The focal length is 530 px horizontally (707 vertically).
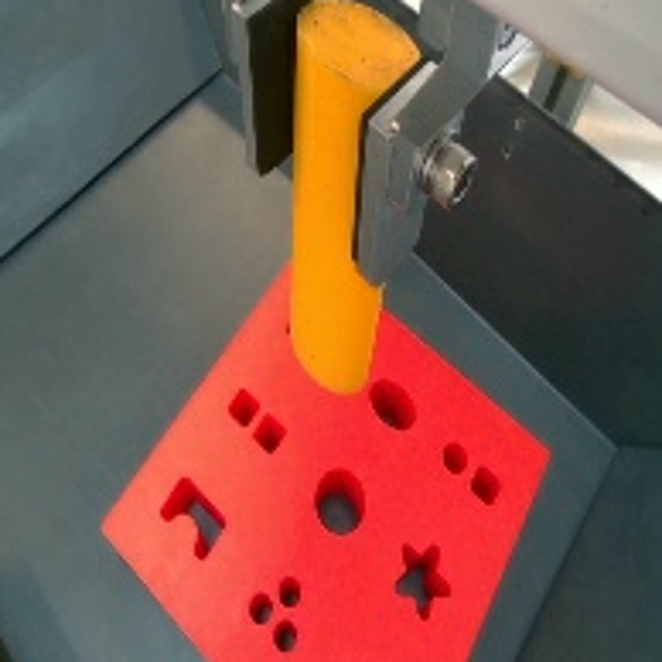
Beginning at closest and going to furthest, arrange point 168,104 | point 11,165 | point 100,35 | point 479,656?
1. point 479,656
2. point 11,165
3. point 100,35
4. point 168,104

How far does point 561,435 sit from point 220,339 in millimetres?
300

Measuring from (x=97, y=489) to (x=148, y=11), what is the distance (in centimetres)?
36.9

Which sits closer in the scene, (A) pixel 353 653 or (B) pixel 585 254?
(A) pixel 353 653

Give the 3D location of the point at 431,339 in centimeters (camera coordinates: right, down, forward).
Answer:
(9.0, 0.5, 48.7)

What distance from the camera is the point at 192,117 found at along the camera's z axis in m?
0.564

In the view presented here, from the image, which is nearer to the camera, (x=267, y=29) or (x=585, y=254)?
(x=267, y=29)

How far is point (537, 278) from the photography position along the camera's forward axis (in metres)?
0.448

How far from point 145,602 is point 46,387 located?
16.5 cm

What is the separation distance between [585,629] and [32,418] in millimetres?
440

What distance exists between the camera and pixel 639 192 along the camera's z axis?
0.371 metres

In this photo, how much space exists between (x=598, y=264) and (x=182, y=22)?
1.473 ft

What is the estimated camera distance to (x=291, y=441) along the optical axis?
39.2cm

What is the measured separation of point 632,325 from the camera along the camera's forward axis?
1.349 feet

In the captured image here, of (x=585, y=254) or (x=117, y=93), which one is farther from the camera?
(x=117, y=93)

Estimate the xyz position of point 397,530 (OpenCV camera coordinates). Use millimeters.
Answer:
(45, 103, 375)

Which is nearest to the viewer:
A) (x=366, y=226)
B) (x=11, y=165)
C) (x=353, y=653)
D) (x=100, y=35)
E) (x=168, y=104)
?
(x=366, y=226)

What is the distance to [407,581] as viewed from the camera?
39.3 cm

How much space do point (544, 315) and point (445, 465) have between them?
13.3 cm

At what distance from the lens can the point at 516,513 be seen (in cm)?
38.5

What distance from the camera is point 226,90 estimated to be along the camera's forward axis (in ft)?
1.910

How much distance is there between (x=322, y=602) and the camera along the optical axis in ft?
1.163

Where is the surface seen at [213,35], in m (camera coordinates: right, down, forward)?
(-0.132, -0.248, 0.578)
